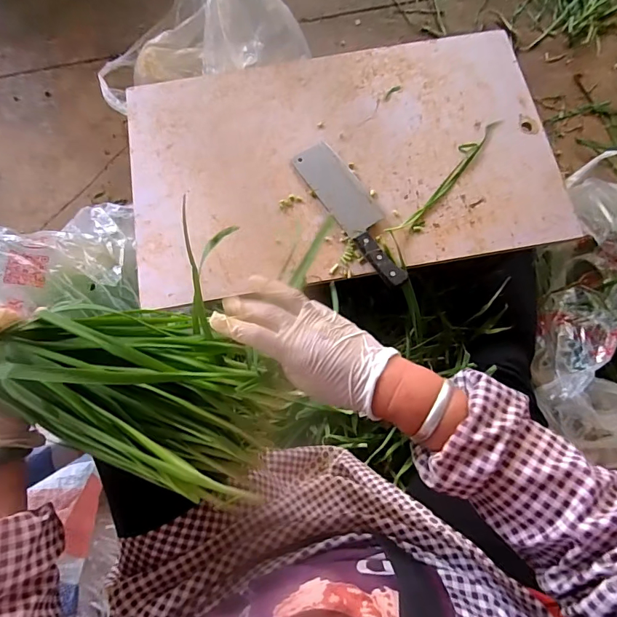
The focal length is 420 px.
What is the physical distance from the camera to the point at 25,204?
3.416 ft

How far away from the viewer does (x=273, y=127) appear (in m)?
0.699

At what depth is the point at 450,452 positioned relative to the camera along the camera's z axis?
0.316 meters

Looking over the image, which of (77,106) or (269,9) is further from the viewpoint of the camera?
(77,106)

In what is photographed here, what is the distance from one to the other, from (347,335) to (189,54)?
92.3 centimetres

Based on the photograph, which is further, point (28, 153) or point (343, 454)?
point (28, 153)

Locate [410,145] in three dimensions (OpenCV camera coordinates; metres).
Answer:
(0.169, -0.269, 0.690)

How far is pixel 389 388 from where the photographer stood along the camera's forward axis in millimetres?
343

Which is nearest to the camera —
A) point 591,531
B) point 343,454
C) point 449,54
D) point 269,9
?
point 591,531

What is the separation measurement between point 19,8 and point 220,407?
1499 mm

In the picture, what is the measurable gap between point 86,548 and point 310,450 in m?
0.341

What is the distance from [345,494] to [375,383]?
0.221 metres

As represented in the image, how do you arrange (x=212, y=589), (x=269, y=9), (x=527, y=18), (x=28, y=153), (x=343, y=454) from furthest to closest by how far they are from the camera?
1. (x=527, y=18)
2. (x=28, y=153)
3. (x=269, y=9)
4. (x=343, y=454)
5. (x=212, y=589)

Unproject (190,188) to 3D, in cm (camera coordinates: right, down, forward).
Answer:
(-18.9, -19.4, 67.1)

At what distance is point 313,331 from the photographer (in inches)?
14.32

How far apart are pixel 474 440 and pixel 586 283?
2.018 feet

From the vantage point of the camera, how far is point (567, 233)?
2.145ft

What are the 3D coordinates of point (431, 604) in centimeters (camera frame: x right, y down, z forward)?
(8.8, 21.1, 29.8)

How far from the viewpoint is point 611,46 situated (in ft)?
3.955

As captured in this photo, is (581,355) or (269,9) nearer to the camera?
(581,355)

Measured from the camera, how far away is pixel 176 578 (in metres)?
0.393

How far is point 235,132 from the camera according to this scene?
0.698 metres

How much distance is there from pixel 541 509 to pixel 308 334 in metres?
0.220
